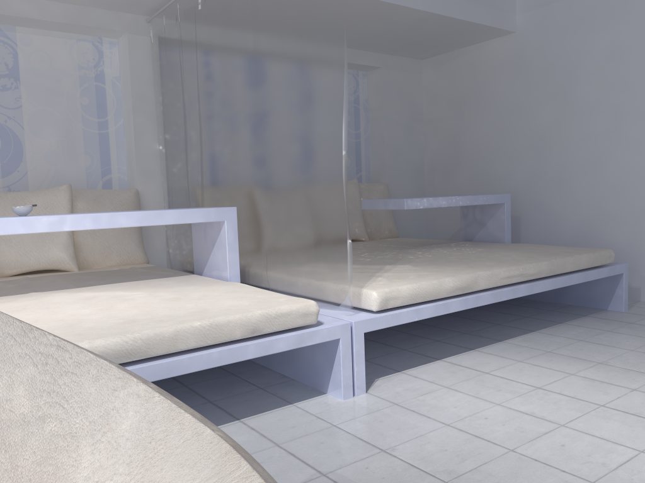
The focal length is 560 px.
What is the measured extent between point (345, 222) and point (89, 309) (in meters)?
0.99

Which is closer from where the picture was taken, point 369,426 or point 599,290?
point 369,426

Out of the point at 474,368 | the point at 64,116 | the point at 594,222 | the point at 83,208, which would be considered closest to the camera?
the point at 474,368

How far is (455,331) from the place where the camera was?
3144 millimetres

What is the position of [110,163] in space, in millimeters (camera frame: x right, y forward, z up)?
(-1422, 3748, 526)

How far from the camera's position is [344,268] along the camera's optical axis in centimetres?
224

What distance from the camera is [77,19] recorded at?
340 centimetres

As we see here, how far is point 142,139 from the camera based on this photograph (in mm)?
3665

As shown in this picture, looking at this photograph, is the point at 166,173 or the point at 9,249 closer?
the point at 9,249

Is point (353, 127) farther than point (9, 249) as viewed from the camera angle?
Yes

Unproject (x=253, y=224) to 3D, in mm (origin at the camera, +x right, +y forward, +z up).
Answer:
(-332, 2685, 80)

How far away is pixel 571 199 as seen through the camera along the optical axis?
13.5ft

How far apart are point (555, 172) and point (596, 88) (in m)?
0.64

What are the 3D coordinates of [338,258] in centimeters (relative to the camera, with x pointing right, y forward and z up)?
(6, 225, -7)

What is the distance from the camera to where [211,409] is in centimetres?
211

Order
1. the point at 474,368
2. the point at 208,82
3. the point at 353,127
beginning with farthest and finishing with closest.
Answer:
the point at 353,127
the point at 208,82
the point at 474,368

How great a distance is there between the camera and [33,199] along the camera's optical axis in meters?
3.23

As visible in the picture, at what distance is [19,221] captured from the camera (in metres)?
2.18

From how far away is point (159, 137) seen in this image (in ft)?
12.0

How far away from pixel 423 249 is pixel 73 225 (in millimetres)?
2143

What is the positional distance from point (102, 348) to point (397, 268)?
156 cm

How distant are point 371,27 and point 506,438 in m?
3.20

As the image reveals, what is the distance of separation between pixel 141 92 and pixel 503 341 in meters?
2.70
